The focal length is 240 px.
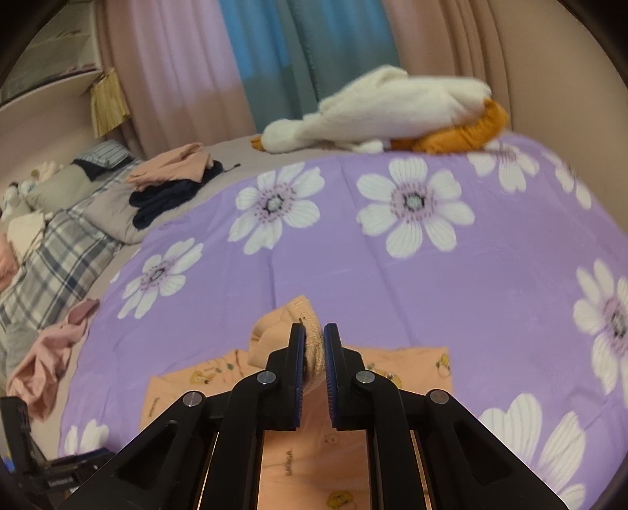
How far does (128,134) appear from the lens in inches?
40.79

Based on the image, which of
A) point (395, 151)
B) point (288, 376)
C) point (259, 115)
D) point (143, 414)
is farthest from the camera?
point (259, 115)

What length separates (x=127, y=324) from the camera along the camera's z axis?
0.38 meters

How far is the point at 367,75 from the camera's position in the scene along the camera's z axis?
440 millimetres

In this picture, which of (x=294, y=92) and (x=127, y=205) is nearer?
(x=127, y=205)

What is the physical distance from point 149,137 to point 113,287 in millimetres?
1169

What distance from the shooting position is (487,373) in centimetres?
18.8

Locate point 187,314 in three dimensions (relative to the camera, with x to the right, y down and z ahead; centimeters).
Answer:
(-21.3, 7.7, 36.6)

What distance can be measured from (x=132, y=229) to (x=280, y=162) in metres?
0.55

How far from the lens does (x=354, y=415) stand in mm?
62

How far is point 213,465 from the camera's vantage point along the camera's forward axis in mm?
39

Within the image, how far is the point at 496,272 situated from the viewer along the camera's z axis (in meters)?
0.28

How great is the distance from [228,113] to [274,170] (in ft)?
2.90

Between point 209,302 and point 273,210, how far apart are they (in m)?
0.24

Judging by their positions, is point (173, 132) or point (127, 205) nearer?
point (127, 205)

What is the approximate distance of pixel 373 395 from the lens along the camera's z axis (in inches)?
2.59

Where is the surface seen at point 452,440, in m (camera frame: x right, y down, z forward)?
(0.036, 0.045, 0.044)
